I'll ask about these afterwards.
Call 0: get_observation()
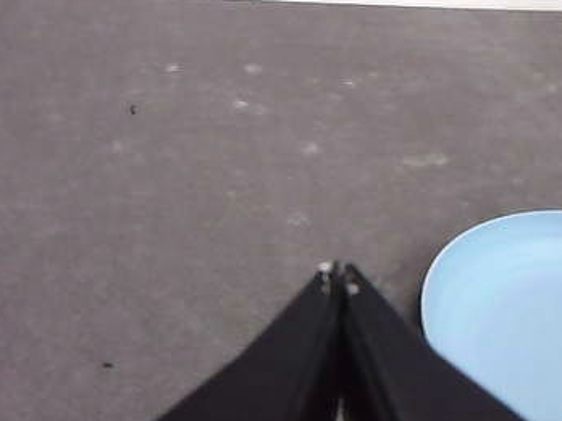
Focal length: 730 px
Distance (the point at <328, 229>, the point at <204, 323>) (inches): 3.9
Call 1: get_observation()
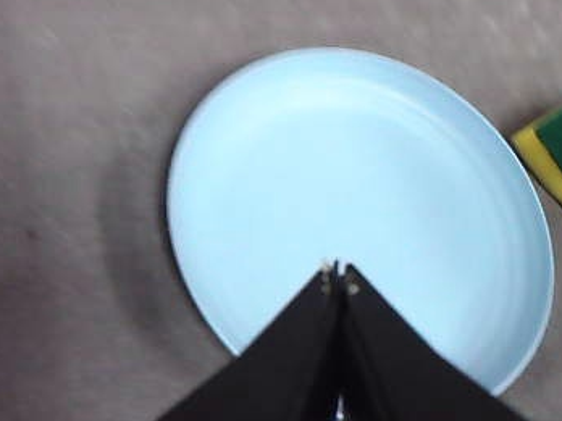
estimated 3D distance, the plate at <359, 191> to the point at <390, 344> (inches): 11.5
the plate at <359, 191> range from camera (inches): 15.3
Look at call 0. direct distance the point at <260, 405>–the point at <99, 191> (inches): 13.8
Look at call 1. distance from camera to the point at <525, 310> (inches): 14.9
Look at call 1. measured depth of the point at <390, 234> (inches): 15.0
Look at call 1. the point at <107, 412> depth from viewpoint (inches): 12.2
